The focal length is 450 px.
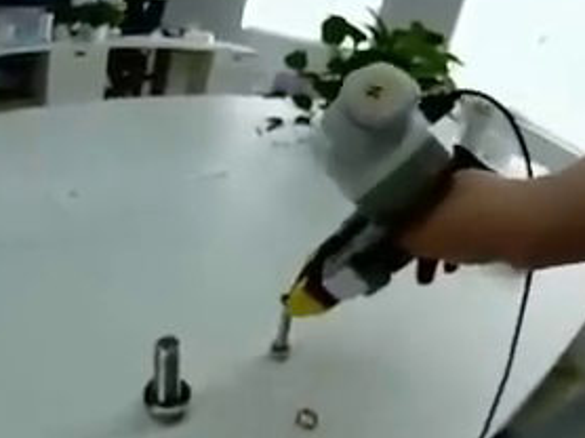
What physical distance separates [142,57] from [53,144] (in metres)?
3.48

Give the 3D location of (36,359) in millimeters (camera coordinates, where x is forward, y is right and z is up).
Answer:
(324, -221, -107)

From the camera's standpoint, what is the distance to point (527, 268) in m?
0.24

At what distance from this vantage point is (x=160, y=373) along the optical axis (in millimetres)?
286

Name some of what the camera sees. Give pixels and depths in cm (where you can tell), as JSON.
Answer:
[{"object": "potted plant", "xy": [386, 47], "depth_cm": 102.0}, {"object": "metal threaded stud", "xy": [167, 377], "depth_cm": 28.7}, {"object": "black cable", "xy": [522, 306]}]

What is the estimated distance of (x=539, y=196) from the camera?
8.81 inches

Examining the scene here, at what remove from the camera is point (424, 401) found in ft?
1.24

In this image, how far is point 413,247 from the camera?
27.1 centimetres

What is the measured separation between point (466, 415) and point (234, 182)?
20.66 inches

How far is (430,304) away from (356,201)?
1.042ft

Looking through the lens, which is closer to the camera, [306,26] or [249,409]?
[249,409]

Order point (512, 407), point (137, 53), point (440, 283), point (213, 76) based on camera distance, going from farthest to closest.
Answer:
point (137, 53)
point (213, 76)
point (440, 283)
point (512, 407)

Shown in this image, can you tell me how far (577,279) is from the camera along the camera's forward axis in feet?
2.53

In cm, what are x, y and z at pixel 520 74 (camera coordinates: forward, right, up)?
(252.9, 142.5, 101.3)

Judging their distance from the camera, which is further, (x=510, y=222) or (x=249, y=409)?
(x=249, y=409)

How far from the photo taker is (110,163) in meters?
0.74

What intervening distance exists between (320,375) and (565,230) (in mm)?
250

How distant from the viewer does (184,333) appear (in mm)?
393
